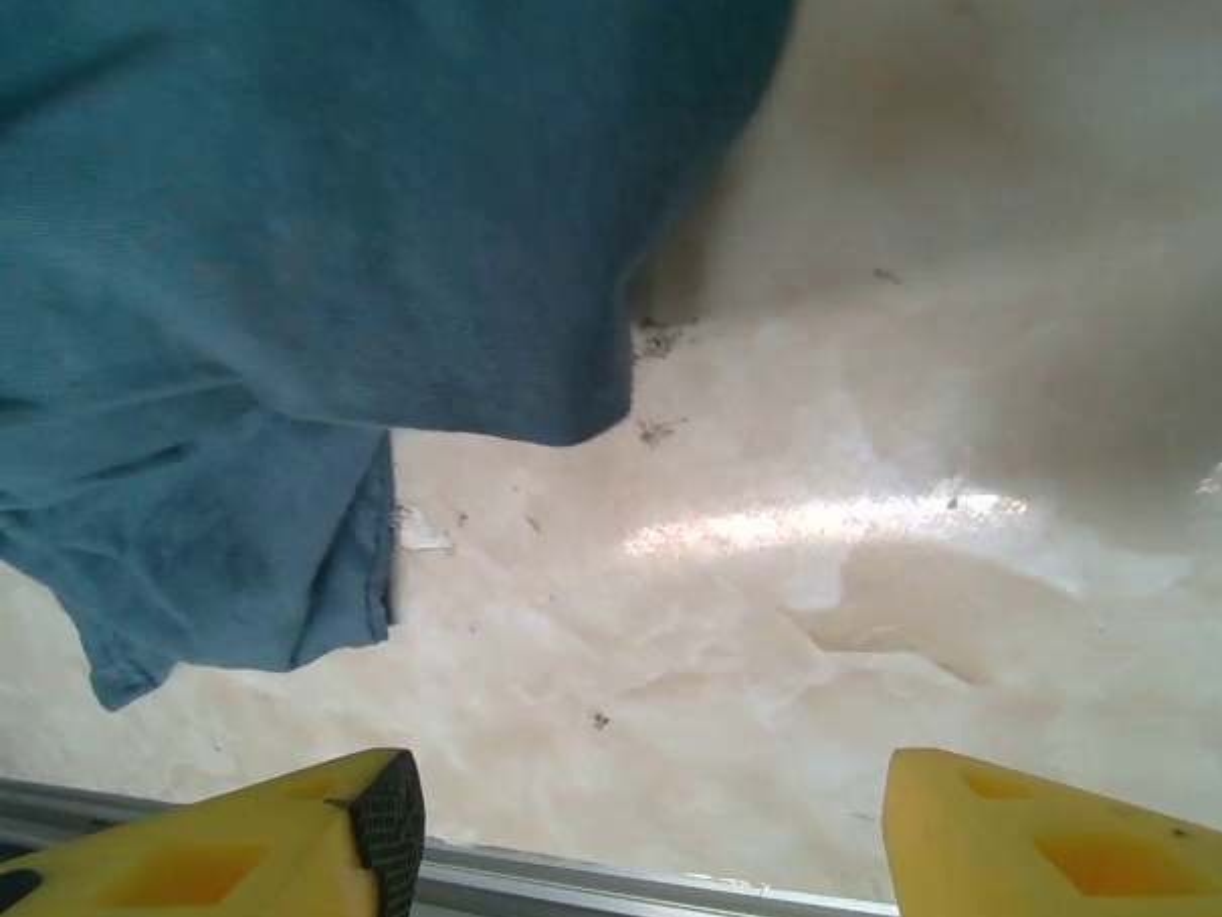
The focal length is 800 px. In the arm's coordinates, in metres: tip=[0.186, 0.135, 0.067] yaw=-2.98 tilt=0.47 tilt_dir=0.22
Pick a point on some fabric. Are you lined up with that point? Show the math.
Fabric: pixel (308, 225)
Going straight down, the gripper lands at: (803, 548)
Gap right in the picture ≈ -0.065 m
Gap up in the picture ≈ 0.056 m
Picture right, in the arm's axes = (cos(yaw), sin(yaw)) = (cos(-2.98), sin(-2.98)) = (-0.987, -0.161)
Picture up, in the arm's axes = (-sin(yaw), cos(yaw)) = (0.161, -0.987)
Move = gap right × picture right + gap up × picture up = -0.065 × (-0.987, -0.161) + 0.056 × (0.161, -0.987) = (0.073, -0.045) m
Goal = tip + move = (0.186, 0.135) + (0.073, -0.045) = (0.259, 0.090) m
Distance to move = √(0.073² + (-0.045)²) = 0.086 m
Lined up (within 0.02 m)? 0.086 ≥ 0.02, so no
